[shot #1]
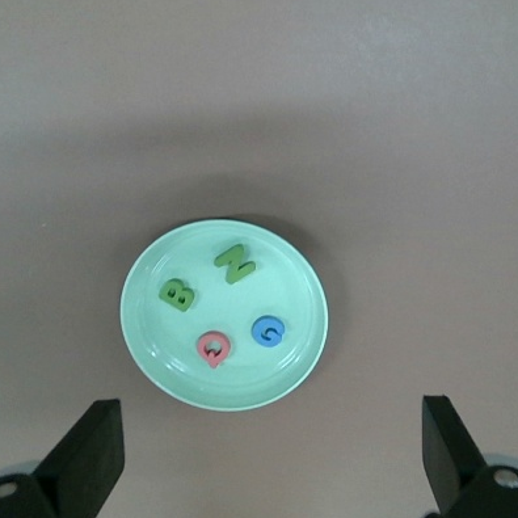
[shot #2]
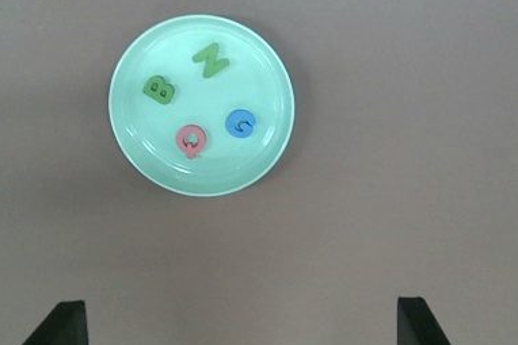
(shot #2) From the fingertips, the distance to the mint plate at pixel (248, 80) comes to forty-two centimetres.
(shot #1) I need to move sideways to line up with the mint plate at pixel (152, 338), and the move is fourteen centimetres to the left.
